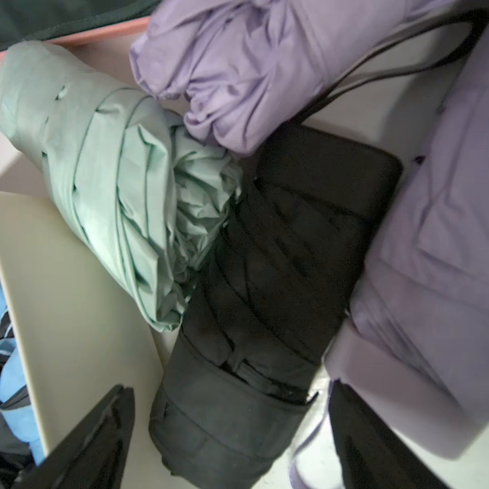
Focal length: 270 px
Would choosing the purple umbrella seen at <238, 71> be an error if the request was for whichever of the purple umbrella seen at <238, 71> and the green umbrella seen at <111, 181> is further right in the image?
no
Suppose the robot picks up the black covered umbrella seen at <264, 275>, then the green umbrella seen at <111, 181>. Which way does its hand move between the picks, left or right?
left
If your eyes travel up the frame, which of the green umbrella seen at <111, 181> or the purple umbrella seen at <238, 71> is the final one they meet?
the purple umbrella
